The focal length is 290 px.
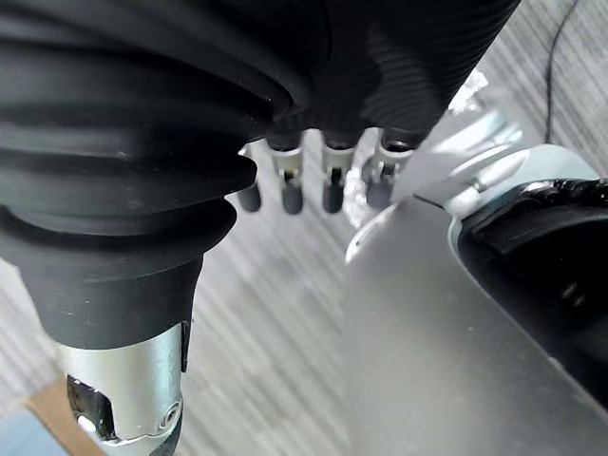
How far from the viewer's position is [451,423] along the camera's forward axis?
0.310ft

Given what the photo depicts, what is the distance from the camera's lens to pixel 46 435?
71.0 cm

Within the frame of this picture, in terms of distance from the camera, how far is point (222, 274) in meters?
0.71

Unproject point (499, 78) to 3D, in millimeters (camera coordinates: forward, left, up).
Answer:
(500, -357, 286)

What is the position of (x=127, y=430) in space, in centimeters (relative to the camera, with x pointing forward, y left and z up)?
(8.3, 4.9, -5.5)

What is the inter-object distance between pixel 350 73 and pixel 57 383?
1.10 meters

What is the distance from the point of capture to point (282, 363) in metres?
0.75

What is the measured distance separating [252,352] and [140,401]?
0.74 meters

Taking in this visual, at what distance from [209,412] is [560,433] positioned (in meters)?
0.98

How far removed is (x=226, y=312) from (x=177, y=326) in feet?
2.29

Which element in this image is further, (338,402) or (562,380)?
(338,402)

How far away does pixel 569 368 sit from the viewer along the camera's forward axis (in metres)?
0.09

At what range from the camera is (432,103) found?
7.5cm

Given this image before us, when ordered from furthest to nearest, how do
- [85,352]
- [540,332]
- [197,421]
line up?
[197,421], [540,332], [85,352]

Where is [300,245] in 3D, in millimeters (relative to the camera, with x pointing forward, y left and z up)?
(630, -9, -11)

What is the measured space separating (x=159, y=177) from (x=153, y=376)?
5.4 centimetres

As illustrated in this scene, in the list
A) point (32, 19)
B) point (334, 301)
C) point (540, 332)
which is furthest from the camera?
point (334, 301)

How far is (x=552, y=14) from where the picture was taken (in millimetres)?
459

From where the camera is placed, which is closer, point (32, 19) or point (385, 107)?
point (32, 19)

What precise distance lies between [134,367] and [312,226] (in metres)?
0.55

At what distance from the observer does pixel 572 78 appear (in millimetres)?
478

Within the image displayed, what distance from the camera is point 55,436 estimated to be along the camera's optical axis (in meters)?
0.72

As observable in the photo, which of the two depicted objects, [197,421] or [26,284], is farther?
[197,421]
